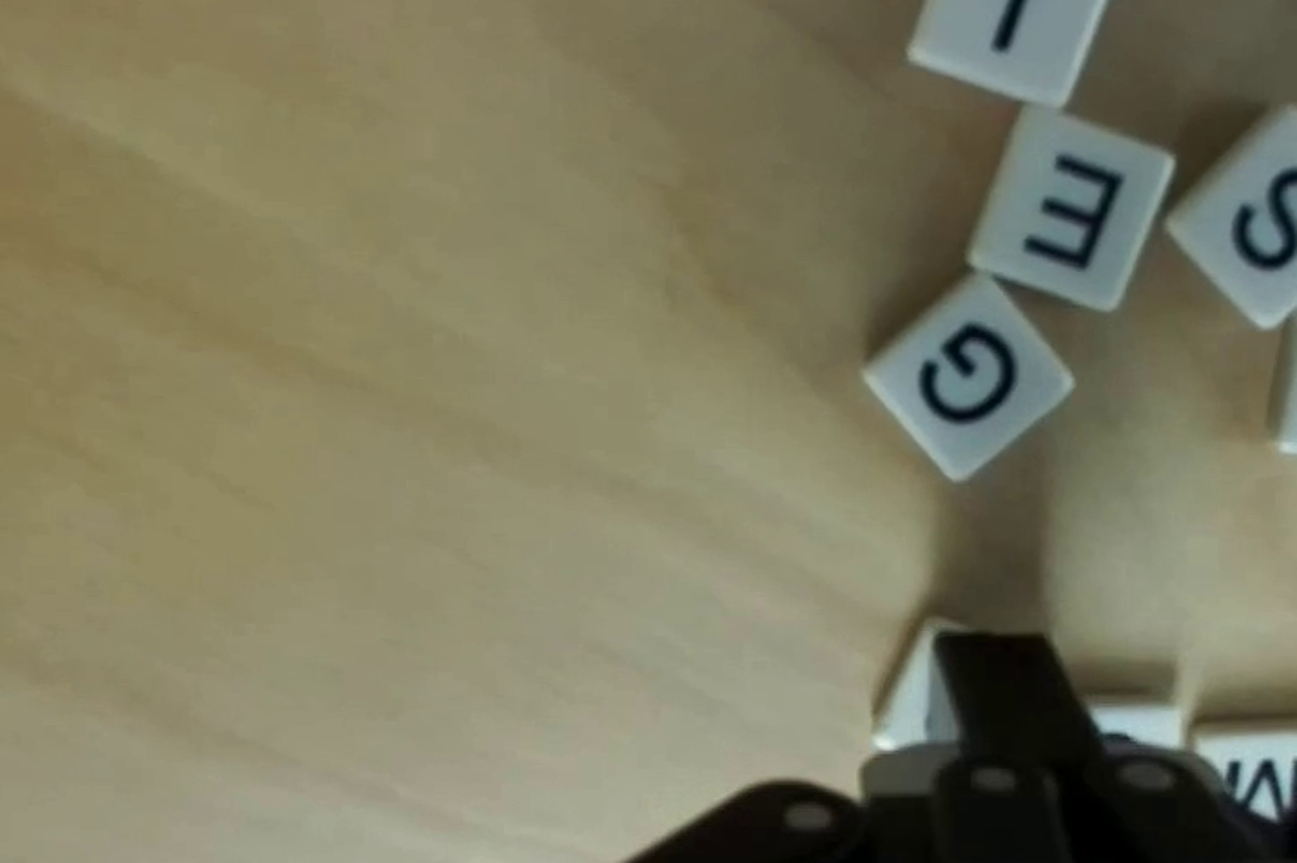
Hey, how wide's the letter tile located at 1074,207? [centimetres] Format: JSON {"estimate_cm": 1.9}
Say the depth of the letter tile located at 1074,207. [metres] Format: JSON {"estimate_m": 0.150}
